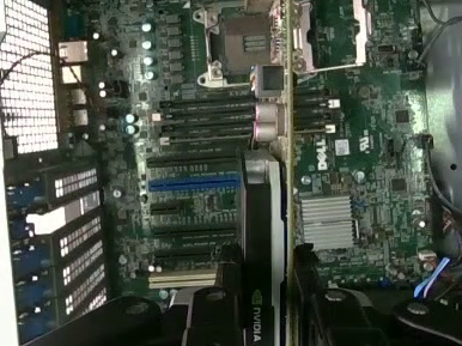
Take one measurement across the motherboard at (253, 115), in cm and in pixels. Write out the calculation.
Real size ≈ 31.0 cm
Endpoints: (66, 129), (425, 104)
Size in the image = sqrt((425 - 66)^2 + (129 - 104)^2) = 360 px
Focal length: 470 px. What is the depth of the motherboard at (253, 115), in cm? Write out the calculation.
Depth = focal length * real size / size in the image = 470 * 31.0 / 360 = 40.5 cm
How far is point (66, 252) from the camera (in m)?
0.330
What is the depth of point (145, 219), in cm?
41.8
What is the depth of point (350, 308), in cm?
10.3
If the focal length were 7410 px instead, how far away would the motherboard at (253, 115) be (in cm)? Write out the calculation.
Depth = focal length * real size / size in the image = 7410 * 31.0 / 360 = 638.1 cm
